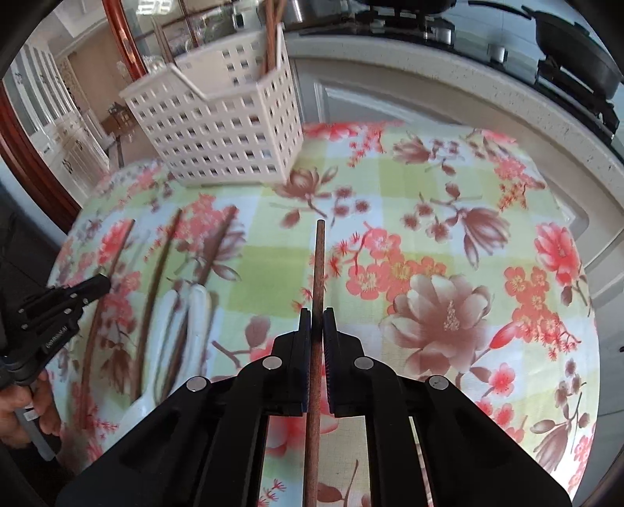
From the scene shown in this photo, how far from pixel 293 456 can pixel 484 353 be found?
0.142m

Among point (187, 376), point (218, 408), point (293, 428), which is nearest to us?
point (218, 408)

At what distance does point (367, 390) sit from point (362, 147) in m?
0.244

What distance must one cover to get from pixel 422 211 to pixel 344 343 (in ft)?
0.478

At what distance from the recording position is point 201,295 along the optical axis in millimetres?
164

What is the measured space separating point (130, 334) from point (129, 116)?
5728 millimetres

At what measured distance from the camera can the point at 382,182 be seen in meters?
0.213

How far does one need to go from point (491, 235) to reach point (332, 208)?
14.6cm

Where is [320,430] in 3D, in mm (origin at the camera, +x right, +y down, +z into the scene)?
(4, 105, 119)

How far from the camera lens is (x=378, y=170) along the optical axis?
0.730ft

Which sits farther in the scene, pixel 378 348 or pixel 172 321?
pixel 172 321

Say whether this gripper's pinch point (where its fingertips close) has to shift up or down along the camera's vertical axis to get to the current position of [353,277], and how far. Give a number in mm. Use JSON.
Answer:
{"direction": "up", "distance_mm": 23}

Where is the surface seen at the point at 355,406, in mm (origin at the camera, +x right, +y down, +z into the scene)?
(13, 48, 67)

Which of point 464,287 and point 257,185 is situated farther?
point 257,185

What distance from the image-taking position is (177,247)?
210mm

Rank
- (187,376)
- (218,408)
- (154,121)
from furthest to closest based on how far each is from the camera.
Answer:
(154,121), (187,376), (218,408)

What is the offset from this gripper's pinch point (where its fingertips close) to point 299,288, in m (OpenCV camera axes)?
(-0.011, -0.015, 0.041)

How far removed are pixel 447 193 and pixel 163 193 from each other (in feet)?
1.086

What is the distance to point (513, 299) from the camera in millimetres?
137

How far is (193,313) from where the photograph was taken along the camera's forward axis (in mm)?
168

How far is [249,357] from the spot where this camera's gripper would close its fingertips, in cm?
5.7

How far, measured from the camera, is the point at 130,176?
322 mm

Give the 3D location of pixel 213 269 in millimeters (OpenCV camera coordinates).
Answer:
(-84, 9, 190)

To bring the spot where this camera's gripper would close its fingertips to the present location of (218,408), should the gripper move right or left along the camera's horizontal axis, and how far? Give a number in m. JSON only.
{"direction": "left", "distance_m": 0.032}

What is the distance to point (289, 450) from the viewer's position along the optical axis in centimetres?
11.4

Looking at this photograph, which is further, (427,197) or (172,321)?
(427,197)

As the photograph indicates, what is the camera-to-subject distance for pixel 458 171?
210 mm
